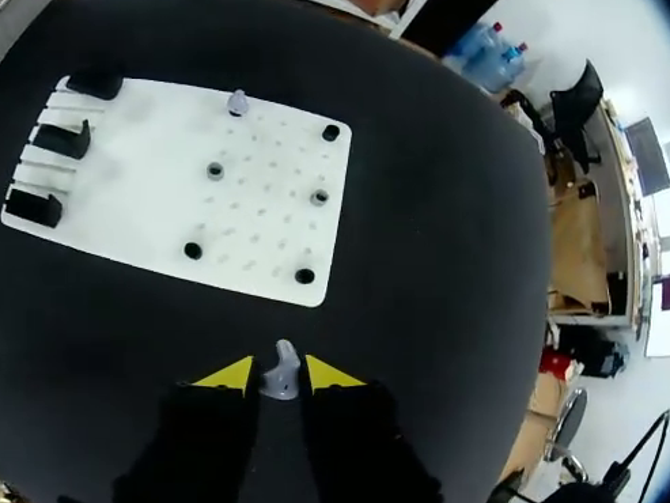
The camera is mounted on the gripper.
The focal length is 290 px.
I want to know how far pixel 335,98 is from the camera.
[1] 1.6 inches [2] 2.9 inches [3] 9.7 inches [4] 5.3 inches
[3]
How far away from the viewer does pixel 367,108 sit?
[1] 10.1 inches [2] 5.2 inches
[1]
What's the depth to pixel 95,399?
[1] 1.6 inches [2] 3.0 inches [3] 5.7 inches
[3]
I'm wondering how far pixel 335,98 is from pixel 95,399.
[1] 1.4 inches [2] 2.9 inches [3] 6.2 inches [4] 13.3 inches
[4]
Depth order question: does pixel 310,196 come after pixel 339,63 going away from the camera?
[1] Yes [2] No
[2]
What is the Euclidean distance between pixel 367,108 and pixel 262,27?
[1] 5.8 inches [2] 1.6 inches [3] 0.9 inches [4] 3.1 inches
[1]
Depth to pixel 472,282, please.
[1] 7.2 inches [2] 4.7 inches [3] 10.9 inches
[3]
